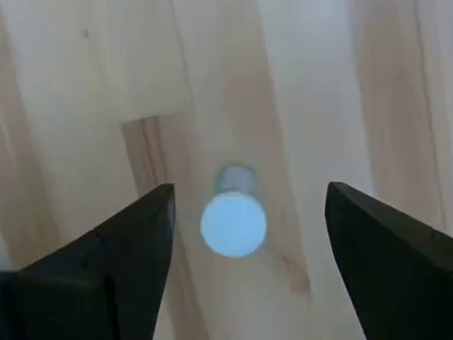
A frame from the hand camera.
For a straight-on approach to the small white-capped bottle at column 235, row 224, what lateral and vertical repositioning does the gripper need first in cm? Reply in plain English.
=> Go 0.4 centimeters left and 3.2 centimeters down.
